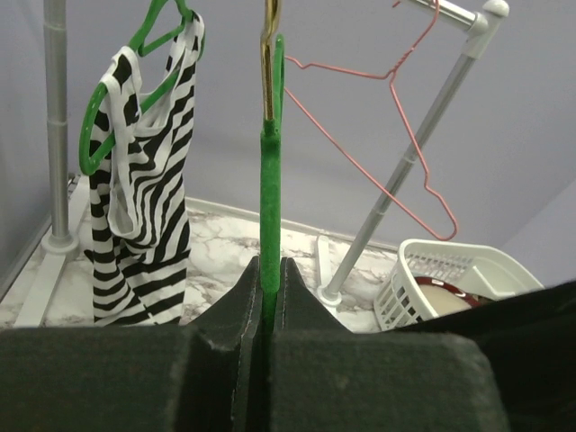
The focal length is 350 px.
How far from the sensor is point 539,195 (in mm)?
940

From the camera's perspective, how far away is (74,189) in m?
0.74

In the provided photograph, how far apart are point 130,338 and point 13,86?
0.62 meters

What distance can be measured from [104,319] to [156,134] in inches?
11.78

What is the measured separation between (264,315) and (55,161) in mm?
525

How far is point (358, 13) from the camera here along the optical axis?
626mm

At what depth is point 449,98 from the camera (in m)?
0.47

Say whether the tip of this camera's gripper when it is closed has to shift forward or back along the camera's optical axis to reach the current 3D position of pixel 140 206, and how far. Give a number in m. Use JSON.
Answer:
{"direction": "forward", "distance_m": 0.300}

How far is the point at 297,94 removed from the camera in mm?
715

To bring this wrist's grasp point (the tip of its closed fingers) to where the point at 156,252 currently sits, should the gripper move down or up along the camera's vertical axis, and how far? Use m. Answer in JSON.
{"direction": "down", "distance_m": 0.037}

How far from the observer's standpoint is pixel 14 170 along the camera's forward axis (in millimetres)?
539

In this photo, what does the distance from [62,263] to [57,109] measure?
262mm

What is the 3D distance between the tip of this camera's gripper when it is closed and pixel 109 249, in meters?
0.36

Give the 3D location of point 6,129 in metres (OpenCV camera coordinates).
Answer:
(-0.402, -0.129, 0.494)

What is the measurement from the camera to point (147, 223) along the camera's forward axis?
45.1 centimetres

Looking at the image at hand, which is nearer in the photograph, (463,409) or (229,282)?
(463,409)

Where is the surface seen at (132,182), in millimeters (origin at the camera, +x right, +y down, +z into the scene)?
(-185, -45, 411)

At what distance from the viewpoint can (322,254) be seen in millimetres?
839

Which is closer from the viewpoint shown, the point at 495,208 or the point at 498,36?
the point at 498,36

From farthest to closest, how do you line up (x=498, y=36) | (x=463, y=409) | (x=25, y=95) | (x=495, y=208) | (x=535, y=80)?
(x=495, y=208) > (x=535, y=80) > (x=498, y=36) > (x=25, y=95) > (x=463, y=409)

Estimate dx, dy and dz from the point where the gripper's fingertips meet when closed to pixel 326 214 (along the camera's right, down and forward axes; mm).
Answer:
(100, -34, 773)

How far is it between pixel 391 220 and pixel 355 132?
290 mm

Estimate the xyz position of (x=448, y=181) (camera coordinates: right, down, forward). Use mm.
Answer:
(399, -98, 884)

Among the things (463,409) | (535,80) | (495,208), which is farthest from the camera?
(495,208)

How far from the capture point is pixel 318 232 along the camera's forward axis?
925 mm

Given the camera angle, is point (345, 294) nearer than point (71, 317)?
No

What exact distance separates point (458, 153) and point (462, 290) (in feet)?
1.06
